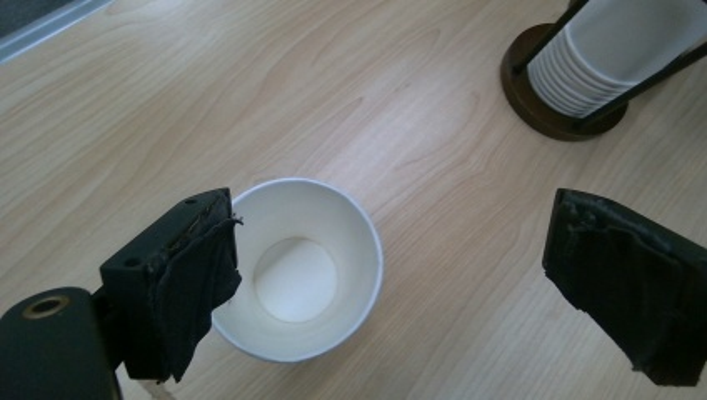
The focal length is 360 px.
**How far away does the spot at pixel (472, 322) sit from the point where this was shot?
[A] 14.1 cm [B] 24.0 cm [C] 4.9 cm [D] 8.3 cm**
B

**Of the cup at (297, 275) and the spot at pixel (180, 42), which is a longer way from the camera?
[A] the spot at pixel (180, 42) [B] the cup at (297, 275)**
A

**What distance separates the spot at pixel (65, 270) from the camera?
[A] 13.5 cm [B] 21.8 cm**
B

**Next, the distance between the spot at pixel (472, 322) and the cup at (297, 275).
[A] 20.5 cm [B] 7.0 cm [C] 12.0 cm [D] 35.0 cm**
C

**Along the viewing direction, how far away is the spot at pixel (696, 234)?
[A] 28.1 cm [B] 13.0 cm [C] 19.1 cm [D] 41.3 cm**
A

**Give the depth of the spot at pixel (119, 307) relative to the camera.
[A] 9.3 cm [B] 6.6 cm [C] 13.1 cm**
B

